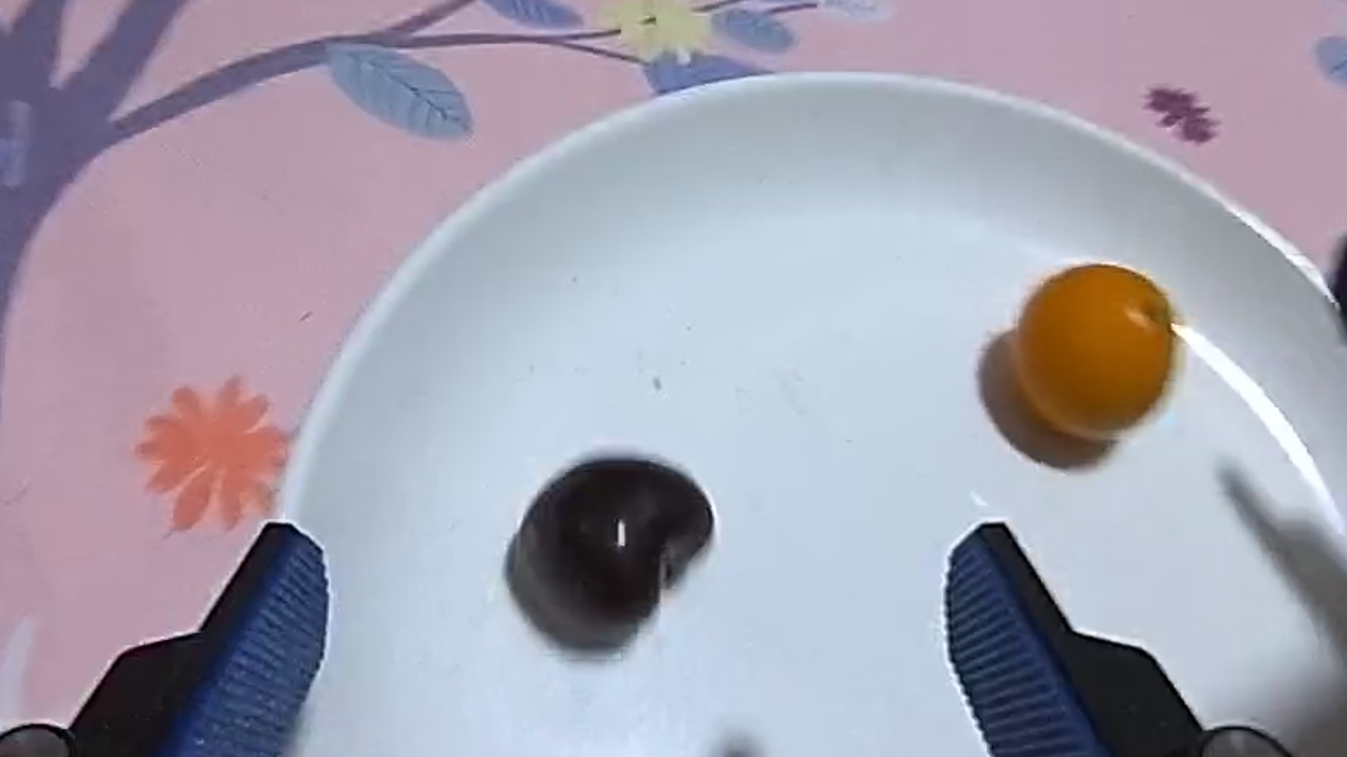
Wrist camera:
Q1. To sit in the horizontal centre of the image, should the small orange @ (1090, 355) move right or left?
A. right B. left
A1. B. left

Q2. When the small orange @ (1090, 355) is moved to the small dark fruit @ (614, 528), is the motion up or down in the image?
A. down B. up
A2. A. down

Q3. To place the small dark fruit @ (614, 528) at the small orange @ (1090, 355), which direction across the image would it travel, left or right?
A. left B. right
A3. B. right

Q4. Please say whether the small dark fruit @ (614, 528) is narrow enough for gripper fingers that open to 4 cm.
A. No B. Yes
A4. B. Yes

